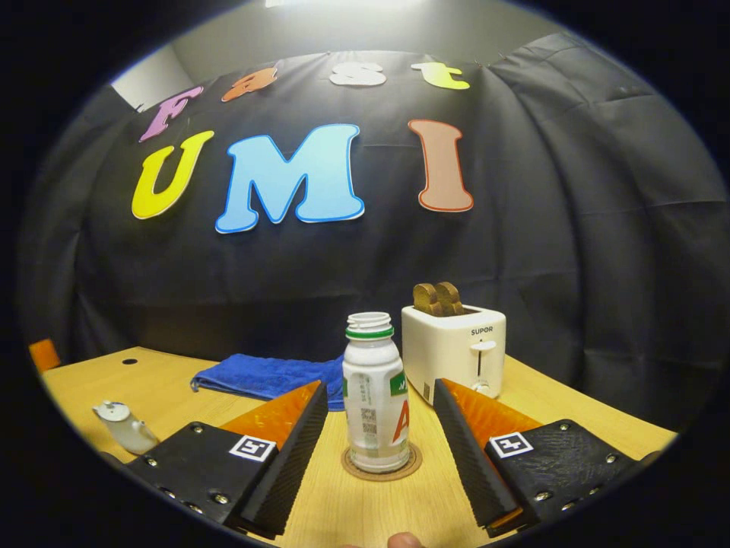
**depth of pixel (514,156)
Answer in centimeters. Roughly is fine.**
54 centimeters

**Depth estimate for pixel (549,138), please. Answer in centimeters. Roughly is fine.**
49 centimeters

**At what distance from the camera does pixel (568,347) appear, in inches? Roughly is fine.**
19 inches

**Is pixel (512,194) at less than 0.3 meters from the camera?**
No

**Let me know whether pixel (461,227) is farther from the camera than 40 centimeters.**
Yes

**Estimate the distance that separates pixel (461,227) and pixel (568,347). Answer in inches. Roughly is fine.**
20 inches

